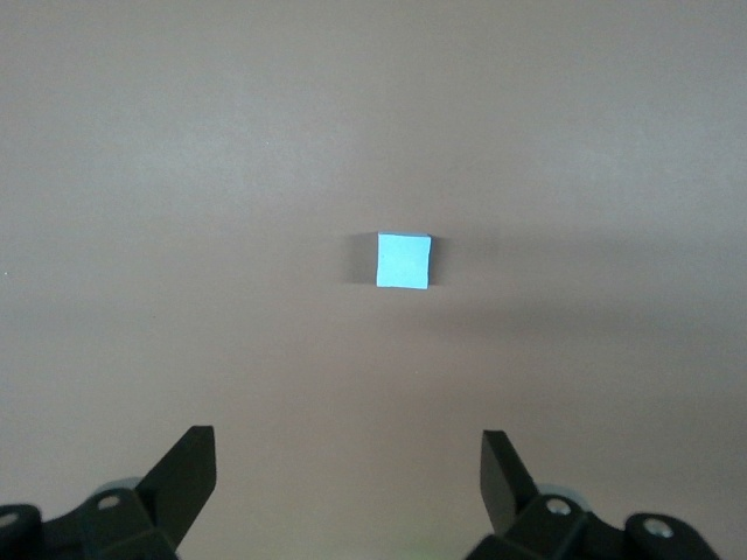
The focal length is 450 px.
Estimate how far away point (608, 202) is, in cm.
56.0
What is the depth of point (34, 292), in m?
0.588
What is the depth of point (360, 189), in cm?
56.1
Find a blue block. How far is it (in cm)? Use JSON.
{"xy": [403, 251], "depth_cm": 51.2}
